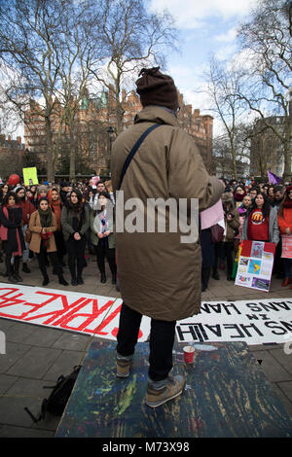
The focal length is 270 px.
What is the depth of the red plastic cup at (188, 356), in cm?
221.9
